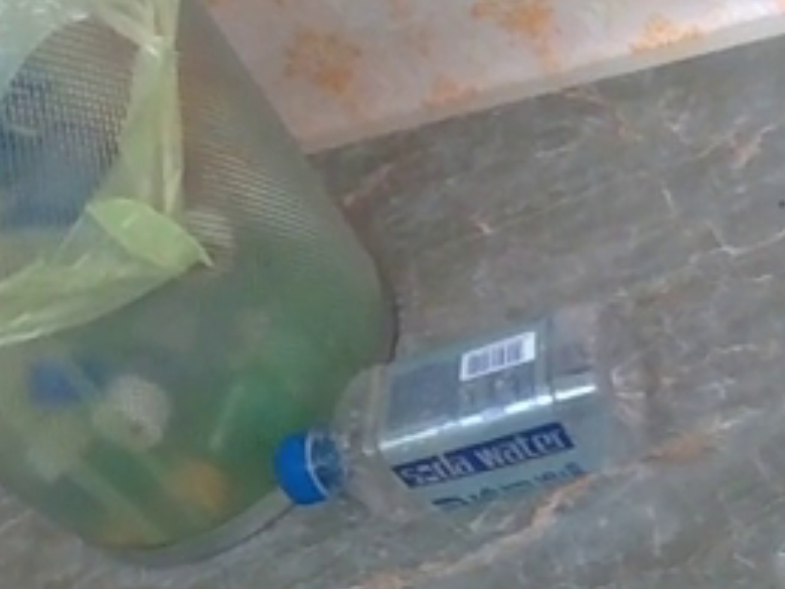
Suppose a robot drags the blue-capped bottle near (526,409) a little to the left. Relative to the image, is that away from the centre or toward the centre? Toward the centre.
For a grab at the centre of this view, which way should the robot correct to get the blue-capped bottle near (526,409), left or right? Right.
